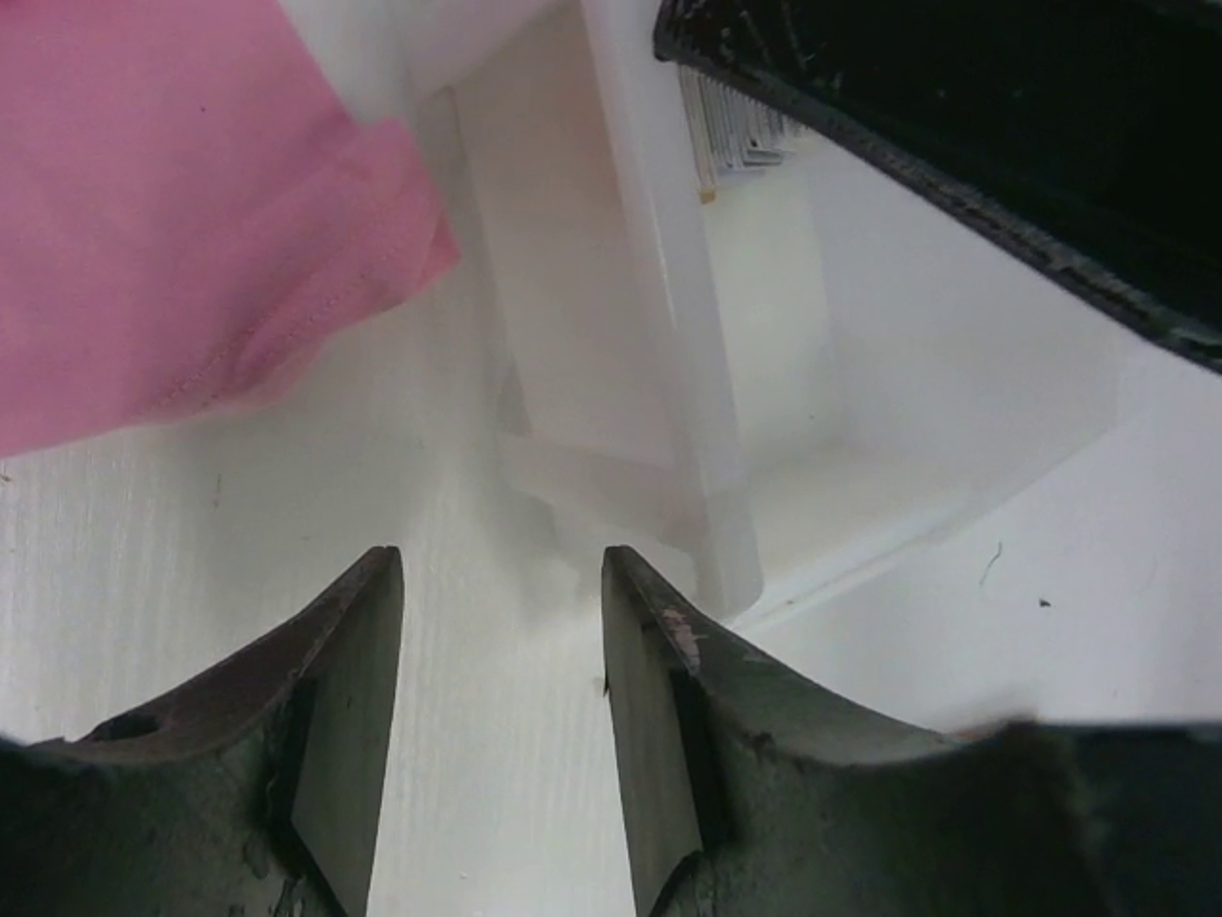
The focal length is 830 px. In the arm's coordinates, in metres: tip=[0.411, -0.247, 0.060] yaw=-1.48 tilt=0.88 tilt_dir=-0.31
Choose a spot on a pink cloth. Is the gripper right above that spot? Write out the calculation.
Pink cloth: at (50, 211)
Going straight down, the gripper lands at: (414, 524)
Gap right in the picture ≈ -0.071 m
Gap up in the picture ≈ 0.065 m
Picture right, in the arm's axes = (cos(yaw), sin(yaw)) = (cos(-1.48), sin(-1.48)) = (0.091, -0.996)
Picture up, in the arm's axes = (-sin(yaw), cos(yaw)) = (0.996, 0.091)
Move = gap right × picture right + gap up × picture up = -0.071 × (0.091, -0.996) + 0.065 × (0.996, 0.091) = (0.058, 0.077) m
Goal = tip + move = (0.411, -0.247) + (0.058, 0.077) = (0.469, -0.170) m
Distance to move = √(0.058² + 0.077²) = 0.096 m
Lined up (within 0.02 m)? 0.096 ≥ 0.02, so no
